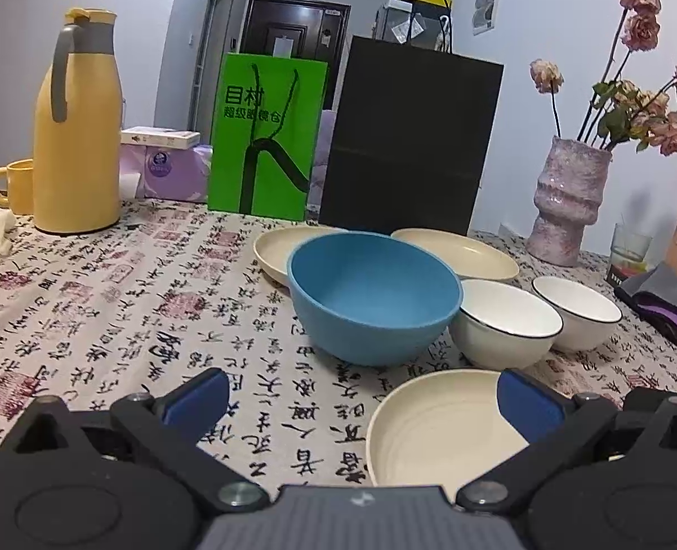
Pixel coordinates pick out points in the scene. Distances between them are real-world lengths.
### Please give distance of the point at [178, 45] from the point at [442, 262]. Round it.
~124 inches

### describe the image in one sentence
A gripper faces a table covered with a cloth printed with Chinese characters, holding bowls, plates, paper bags, a yellow jug and a vase of flowers.

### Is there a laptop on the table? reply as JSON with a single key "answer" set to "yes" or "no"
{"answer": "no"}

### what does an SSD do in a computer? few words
Stores data on flash memory

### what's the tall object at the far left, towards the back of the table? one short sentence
It's a yellow jug with a grey handle.

